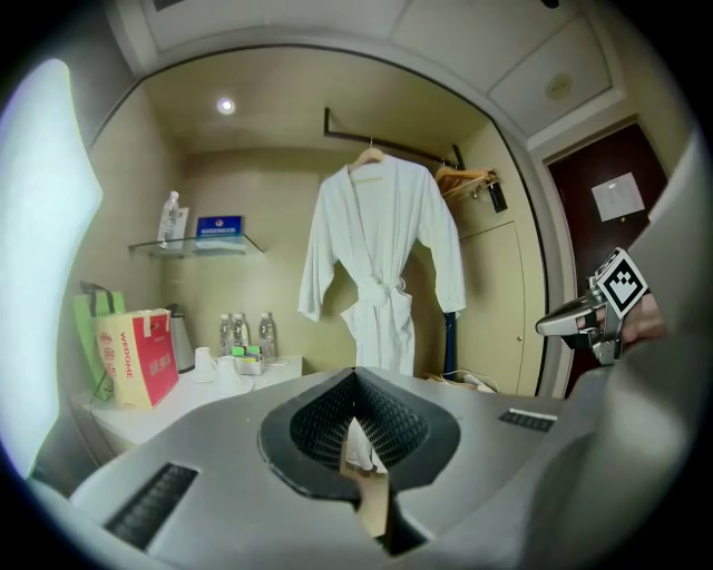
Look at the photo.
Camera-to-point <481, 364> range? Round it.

0.78 m

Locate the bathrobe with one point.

<379, 257>

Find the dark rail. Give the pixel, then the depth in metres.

<392, 145>, 0.66 m

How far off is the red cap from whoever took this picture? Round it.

No red cap in this image

